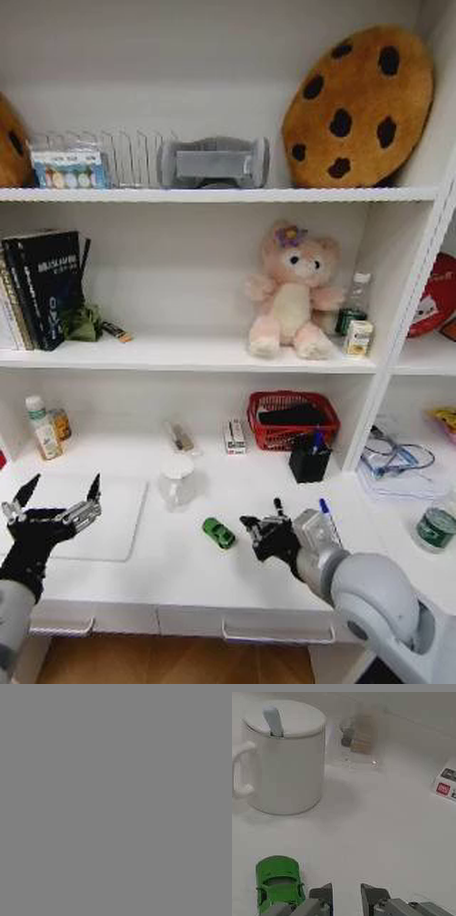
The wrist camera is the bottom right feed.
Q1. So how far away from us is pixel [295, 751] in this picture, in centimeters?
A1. Around 34.5 cm.

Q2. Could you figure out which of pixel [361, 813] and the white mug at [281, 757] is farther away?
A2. Pixel [361, 813].

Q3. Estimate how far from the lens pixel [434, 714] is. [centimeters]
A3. Around 60.8 cm.

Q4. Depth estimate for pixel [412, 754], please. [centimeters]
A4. Around 54.0 cm.

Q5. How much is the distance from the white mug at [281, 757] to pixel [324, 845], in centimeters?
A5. Around 9.8 cm.

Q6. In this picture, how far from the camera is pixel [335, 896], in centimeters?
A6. Around 30.9 cm.

